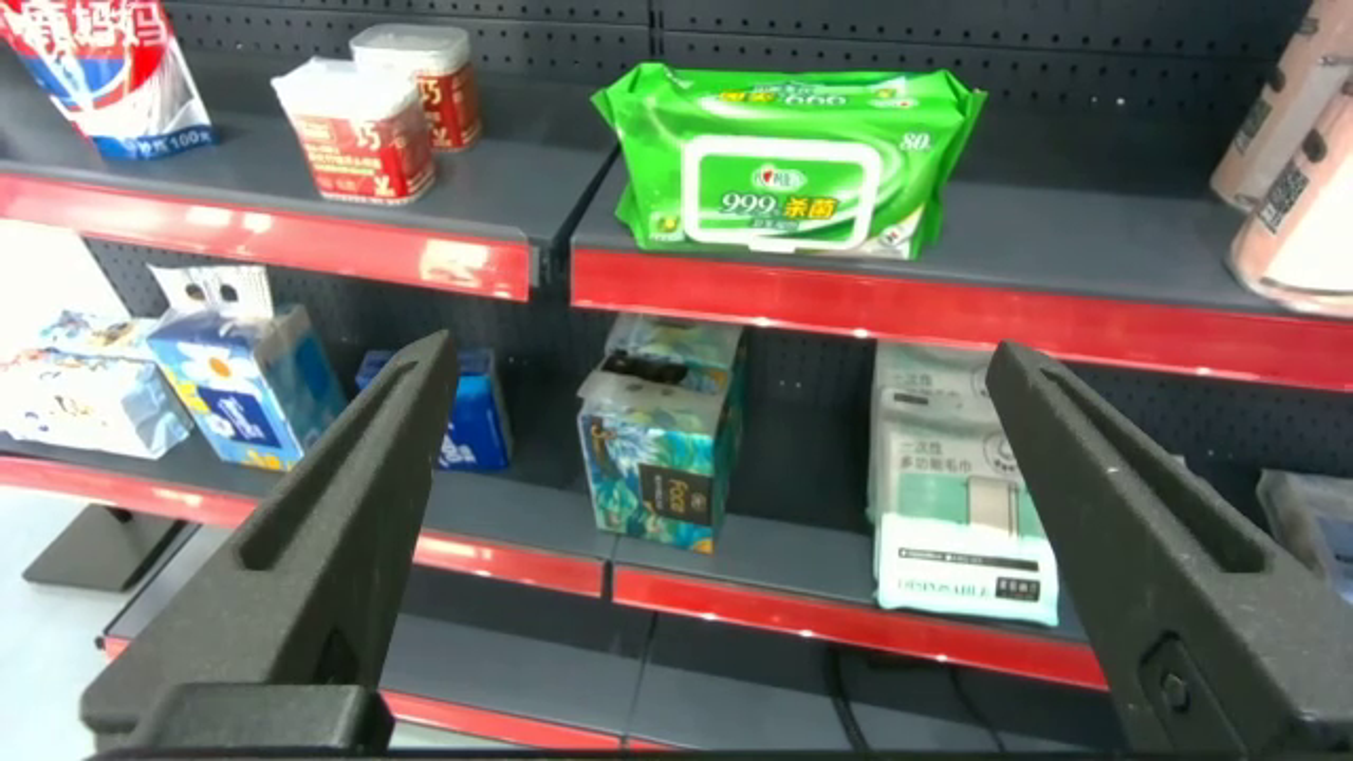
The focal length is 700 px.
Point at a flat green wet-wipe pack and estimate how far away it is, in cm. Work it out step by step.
Position in the image: (787, 157)
Opposite edges: (625, 156), (954, 165)
Apparent size = sqrt((954 - 625)**2 + (165 - 156)**2) = 329 px
Real size ~ 19.6 cm
Depth = focal length * real size / apparent size = 700 * 19.6 / 329 = 41.7 cm
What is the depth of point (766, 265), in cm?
45.1
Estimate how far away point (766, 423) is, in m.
0.89
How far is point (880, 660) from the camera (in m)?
1.02
